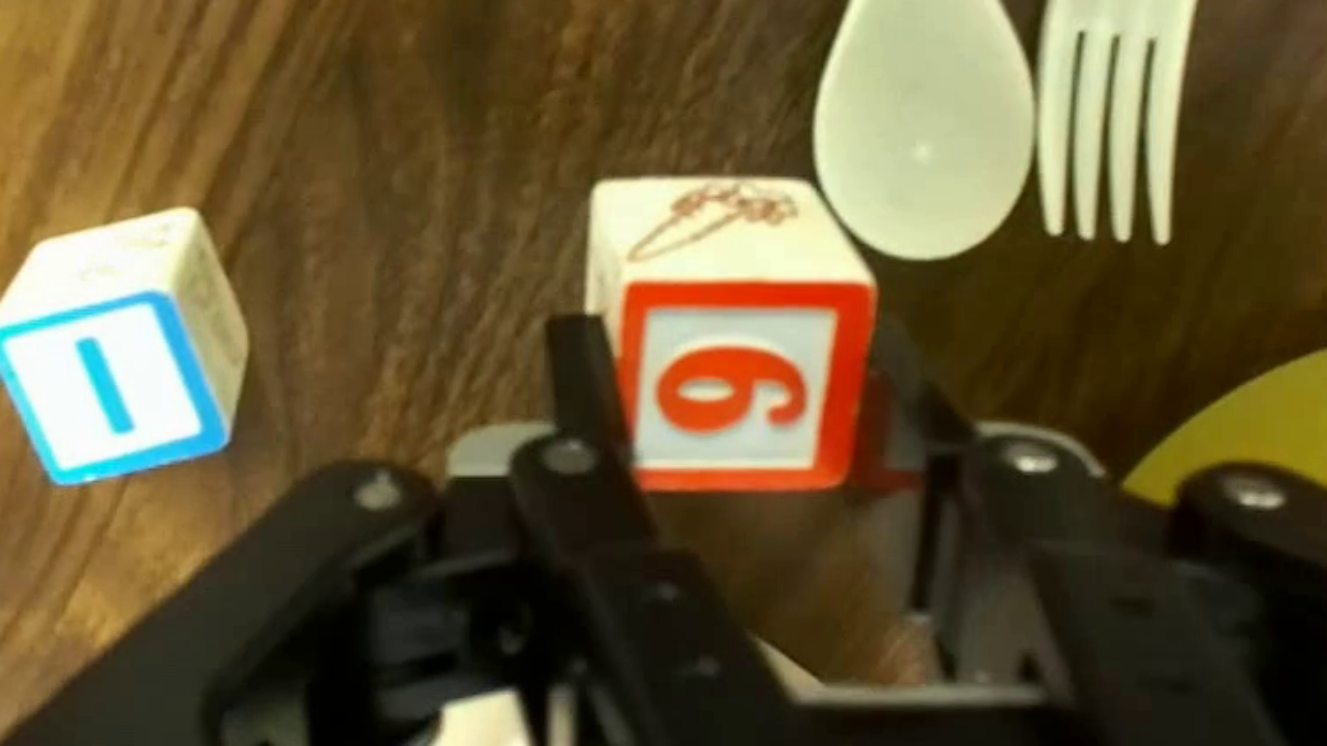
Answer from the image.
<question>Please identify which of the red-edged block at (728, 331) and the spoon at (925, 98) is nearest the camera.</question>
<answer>That would be the red-edged block.</answer>
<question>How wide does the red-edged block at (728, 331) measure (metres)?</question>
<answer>Best guess: 0.032 metres.</answer>
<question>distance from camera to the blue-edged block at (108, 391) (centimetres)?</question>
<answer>Close to 19.6 centimetres.</answer>
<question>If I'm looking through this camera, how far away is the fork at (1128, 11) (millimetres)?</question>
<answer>Roughly 213 millimetres.</answer>
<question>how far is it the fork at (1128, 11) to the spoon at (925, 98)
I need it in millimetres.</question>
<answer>About 37 millimetres.</answer>
